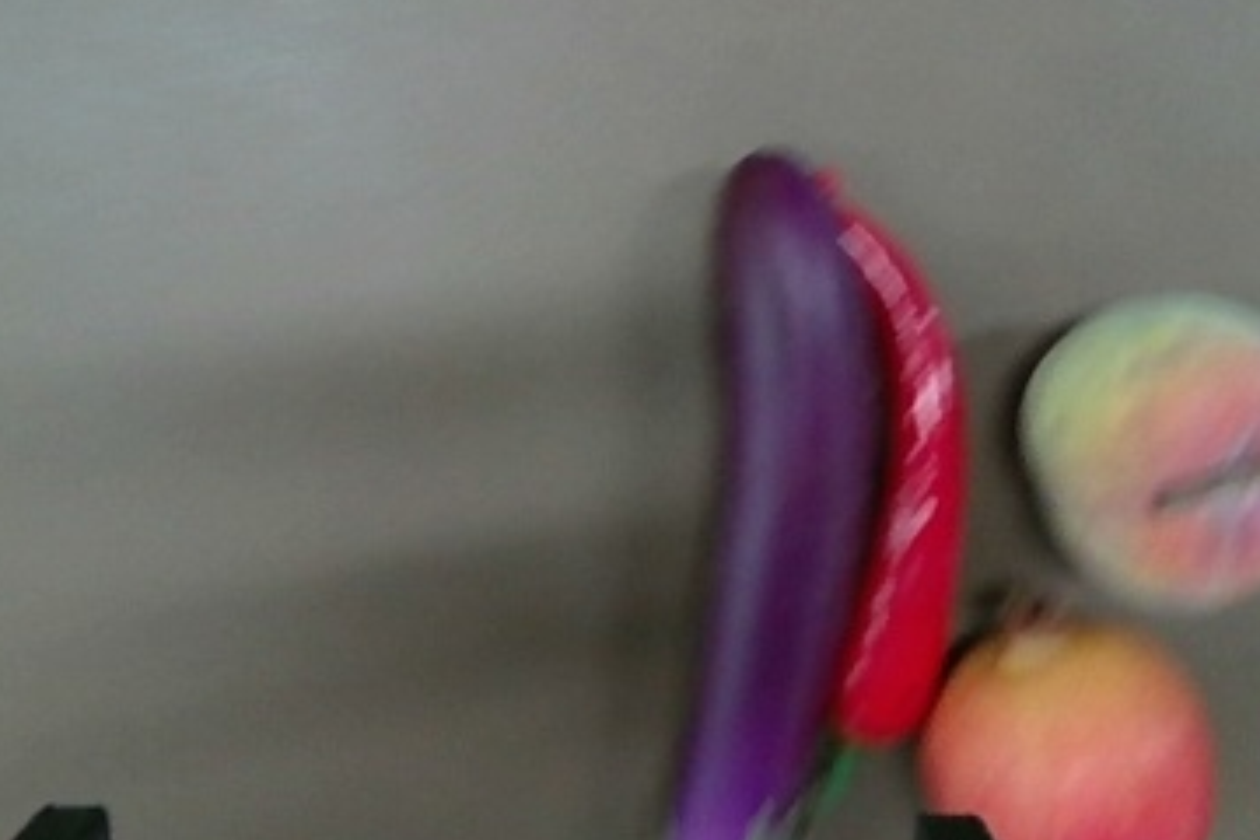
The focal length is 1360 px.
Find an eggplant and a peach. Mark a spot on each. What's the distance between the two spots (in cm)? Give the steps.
Eggplant: at (796, 337), depth ≈ 35.3 cm
Peach: at (1170, 414), depth ≈ 35.1 cm
Gap in the image plane ≈ 9.9 cm
Depth gap = 35.3 - 35.1 = 0.2 cm
Total distance = √(gap in the image plane² + depth gap²) = √(9.9² + 0.2²) = 9.9 cm
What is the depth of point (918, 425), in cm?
36.7
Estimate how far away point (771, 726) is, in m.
0.376
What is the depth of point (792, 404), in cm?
35.6
